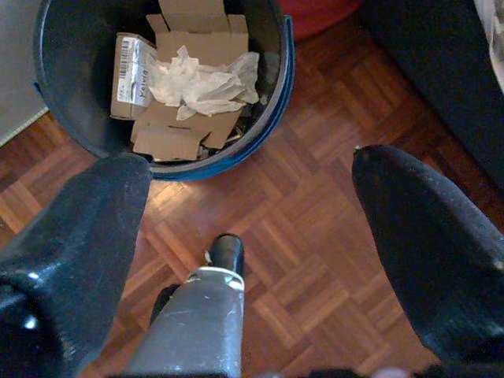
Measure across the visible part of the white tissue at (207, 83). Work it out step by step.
Real size ~ 17.2 cm
Edges: (149, 82), (254, 84)
Size in the image = sqrt((254 - 149)**2 + (84 - 82)**2) = 105 px
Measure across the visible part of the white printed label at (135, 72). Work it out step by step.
Real size ~ 9.3 cm
Edges: (133, 103), (139, 40)
Size in the image = sqrt((139 - 133)**2 + (103 - 40)**2) = 63 px
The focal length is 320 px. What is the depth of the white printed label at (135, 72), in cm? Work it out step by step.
Depth = focal length * real size / size in the image = 320 * 9.3 / 63 = 47.2 cm
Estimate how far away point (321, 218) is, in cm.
64.6
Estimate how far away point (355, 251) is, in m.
0.65
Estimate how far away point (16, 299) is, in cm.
5.3
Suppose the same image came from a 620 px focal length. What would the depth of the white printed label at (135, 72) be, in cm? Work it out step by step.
Depth = focal length * real size / size in the image = 620 * 9.3 / 63 = 91.5 cm
